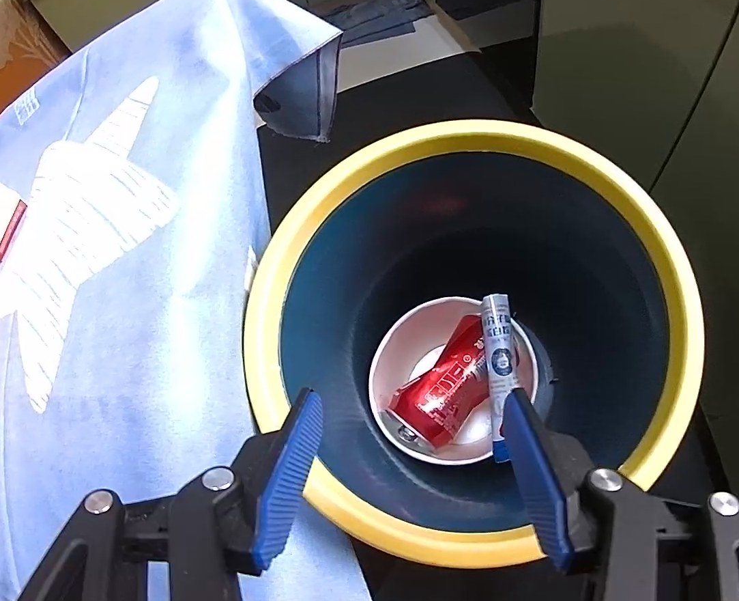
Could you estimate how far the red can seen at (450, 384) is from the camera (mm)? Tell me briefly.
Around 304 mm.

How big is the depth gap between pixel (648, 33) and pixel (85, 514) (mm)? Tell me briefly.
326 mm.

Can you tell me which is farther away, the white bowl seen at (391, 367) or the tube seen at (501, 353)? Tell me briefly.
The white bowl is further away.

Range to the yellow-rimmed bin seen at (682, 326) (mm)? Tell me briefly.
It's about 160 mm away.

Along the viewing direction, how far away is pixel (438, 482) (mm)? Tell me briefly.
Maybe 288 mm.

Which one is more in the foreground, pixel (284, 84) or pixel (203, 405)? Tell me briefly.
pixel (203, 405)

